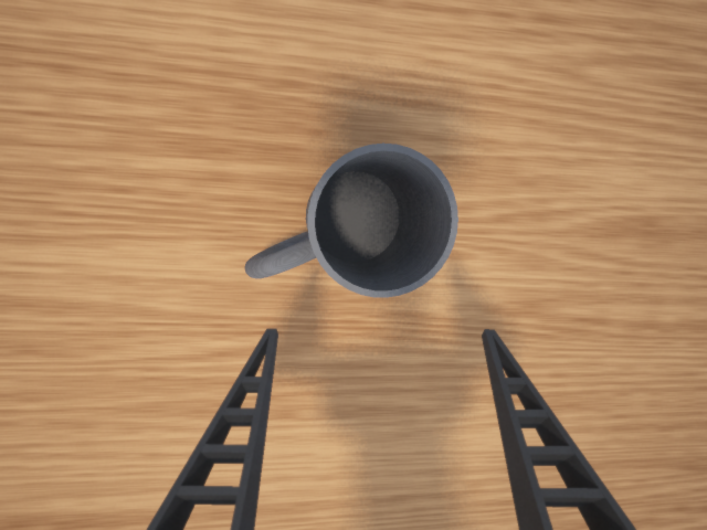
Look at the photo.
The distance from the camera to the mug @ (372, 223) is 25 cm.
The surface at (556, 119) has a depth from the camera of 26 cm.
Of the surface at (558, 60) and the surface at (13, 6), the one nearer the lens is the surface at (13, 6).
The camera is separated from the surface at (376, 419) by 28 cm.
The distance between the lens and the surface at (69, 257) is 23 cm.
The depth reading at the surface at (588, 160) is 27 cm.
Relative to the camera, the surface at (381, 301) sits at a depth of 27 cm.
